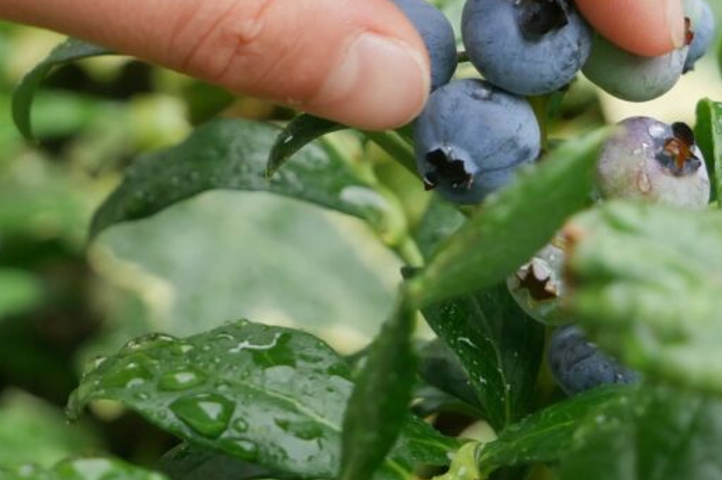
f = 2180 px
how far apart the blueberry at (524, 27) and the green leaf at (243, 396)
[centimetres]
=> 5.1 cm
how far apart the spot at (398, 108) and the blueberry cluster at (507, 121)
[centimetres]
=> 1.2 cm
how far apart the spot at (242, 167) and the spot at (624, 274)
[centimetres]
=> 11.9 cm
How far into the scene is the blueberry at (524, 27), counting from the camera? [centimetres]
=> 24.4 cm
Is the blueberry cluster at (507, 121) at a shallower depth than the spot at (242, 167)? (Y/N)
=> Y
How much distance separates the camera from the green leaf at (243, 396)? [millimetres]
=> 236 mm
